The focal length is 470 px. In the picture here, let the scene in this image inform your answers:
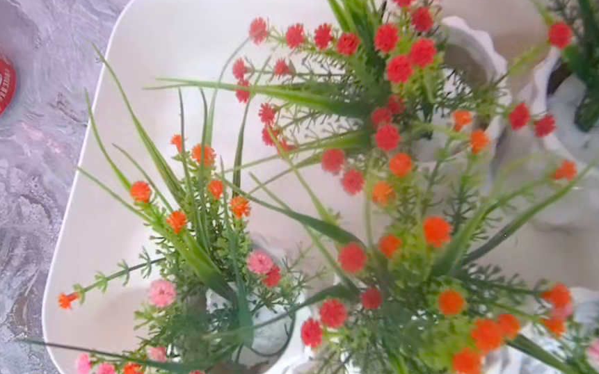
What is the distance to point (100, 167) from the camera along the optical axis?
1.014 feet

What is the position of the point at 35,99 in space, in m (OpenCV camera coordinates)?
(-0.230, -0.069, 0.414)

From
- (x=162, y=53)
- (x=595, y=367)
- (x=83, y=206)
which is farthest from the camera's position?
(x=162, y=53)

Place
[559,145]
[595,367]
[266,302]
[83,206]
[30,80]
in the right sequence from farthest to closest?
[30,80]
[83,206]
[559,145]
[266,302]
[595,367]

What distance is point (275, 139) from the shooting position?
0.209 m

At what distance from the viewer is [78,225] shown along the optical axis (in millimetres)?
296

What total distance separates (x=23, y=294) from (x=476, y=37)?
1.206 feet

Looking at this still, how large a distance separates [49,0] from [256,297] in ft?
1.214

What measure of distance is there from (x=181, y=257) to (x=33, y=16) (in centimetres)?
35.0

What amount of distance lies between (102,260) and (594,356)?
292 millimetres

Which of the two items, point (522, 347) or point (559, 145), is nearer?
point (522, 347)

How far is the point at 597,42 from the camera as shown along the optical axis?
0.223 m

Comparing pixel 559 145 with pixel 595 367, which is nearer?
pixel 595 367

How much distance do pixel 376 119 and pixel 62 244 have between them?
0.205m

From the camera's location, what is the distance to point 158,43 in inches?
14.01

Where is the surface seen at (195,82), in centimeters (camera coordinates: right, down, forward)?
(-8.2, -7.4, 37.7)

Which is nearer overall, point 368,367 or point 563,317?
point 563,317

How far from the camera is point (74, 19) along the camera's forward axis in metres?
0.428

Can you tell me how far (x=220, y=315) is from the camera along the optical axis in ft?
0.659

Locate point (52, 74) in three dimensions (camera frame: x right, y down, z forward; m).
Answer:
(-0.216, -0.089, 0.417)

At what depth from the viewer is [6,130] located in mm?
411

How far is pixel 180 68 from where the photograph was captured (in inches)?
15.11

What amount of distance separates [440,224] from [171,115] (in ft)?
0.936
